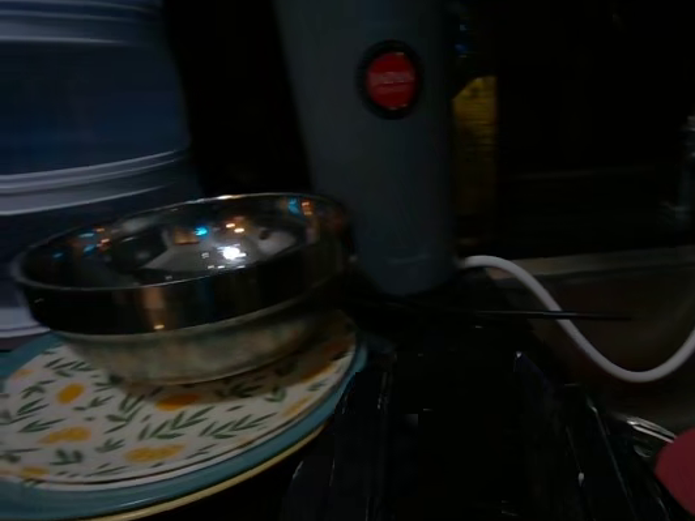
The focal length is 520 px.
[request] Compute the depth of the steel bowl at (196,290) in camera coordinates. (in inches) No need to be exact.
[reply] about 9 in
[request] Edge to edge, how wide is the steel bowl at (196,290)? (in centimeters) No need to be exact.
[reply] about 14 cm
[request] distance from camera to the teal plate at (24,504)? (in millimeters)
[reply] about 201 mm
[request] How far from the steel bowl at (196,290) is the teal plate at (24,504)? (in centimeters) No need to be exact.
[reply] about 11 cm
